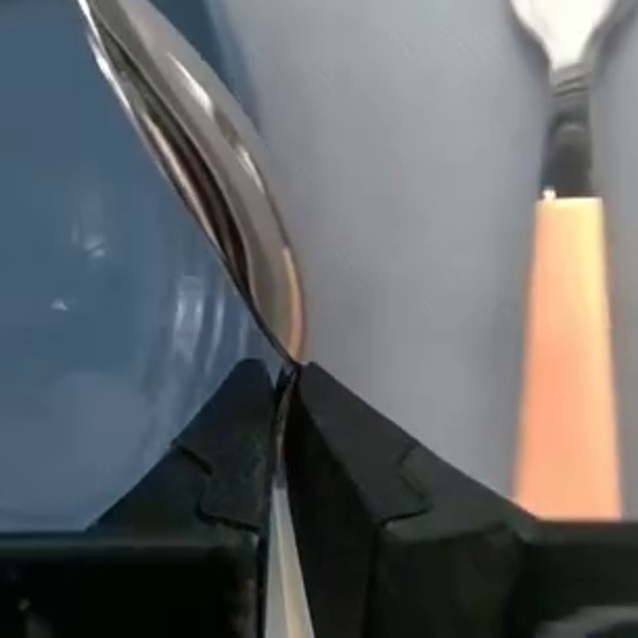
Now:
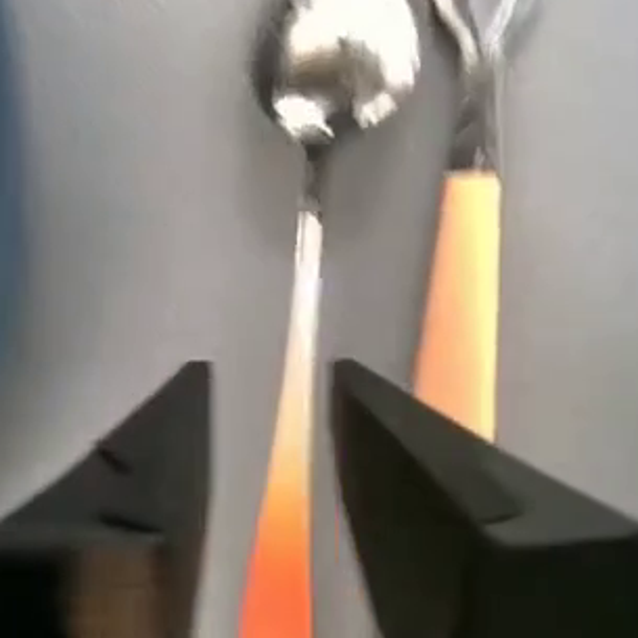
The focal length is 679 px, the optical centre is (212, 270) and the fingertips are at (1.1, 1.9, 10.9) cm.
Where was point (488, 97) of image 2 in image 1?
[579, 114]
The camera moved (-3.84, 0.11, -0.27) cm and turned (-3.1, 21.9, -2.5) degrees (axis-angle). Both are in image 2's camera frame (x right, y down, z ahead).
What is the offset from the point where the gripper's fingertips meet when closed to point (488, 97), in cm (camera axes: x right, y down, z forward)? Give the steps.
Match in image 1: (579, 114)
Lens distortion: small
Without the rotation = (579, 114) rotated by (3.1, -21.9, 2.5) degrees = (298, 104)
Disparity in x = 298 - 488 = -190 px
Pixels from centre = 298 - 212 = 86 px
Depth = (focal length * move right - pixels from centre * move ahead) / disparity = (679 * (-3.84) - 86 * (-0.27)) / (-190) = (-2607.36 - (-23.22)) / (-190) = -2584.14 / (-190) = 13.6 cm
Right of the camera = (x - centre x) * depth / focal length = (488 - 212) * 13.6 / 679 = 5.5 cm
Down from the camera = (y - centre y) * depth / focal length = (97 - 270) * 13.6 / 679 = -3.5 cm
From the fingertips = (right, down, depth) - fingertips = (5.5, -3.5, 13.6) - (1.1, 1.9, 10.9) = (4.4, -5.4, 2.7) cm
Would the fingertips close on that exact spot? no
